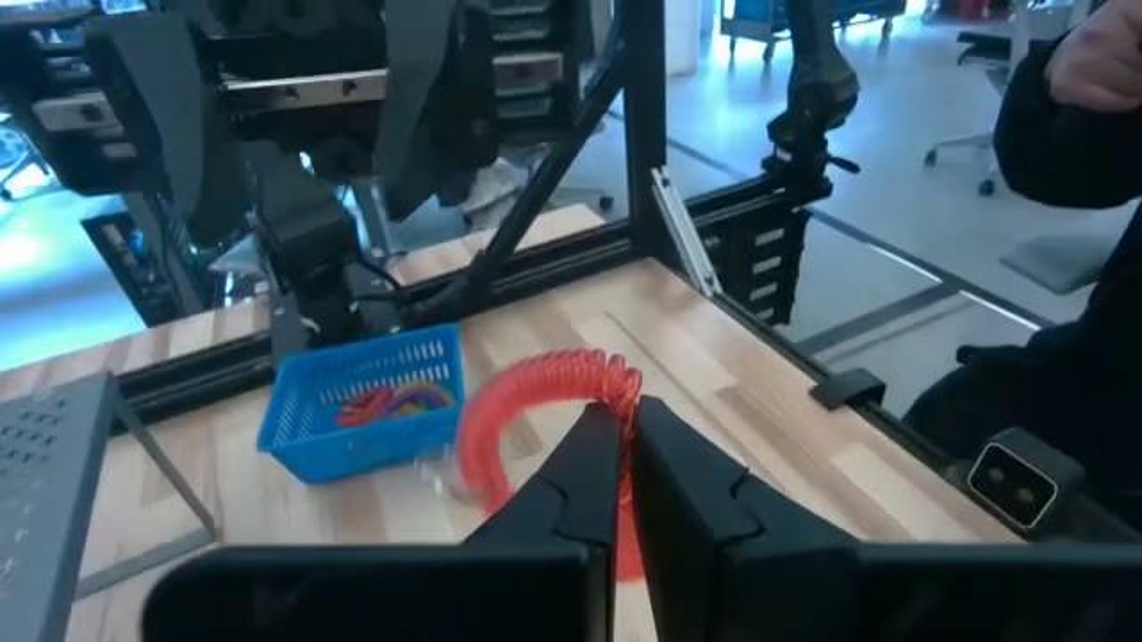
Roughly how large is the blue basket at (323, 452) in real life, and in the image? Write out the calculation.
Actual size ≈ 15.5 cm
Edges: (261, 428), (462, 387)
Apparent size = sqrt((462 - 261)^2 + (428 - 387)^2) = 205 px
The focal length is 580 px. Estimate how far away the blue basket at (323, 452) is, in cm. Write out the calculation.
Distance from the camera = focal length * actual size / apparent size = 580 * 15.5 / 205 = 43.9 cm
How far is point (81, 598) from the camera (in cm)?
39.3
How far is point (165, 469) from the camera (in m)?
0.38
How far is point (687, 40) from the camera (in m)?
4.28
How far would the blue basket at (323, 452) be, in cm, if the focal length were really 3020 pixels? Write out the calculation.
Distance from the camera = focal length * actual size / apparent size = 3020 * 15.5 / 205 = 228.3 cm
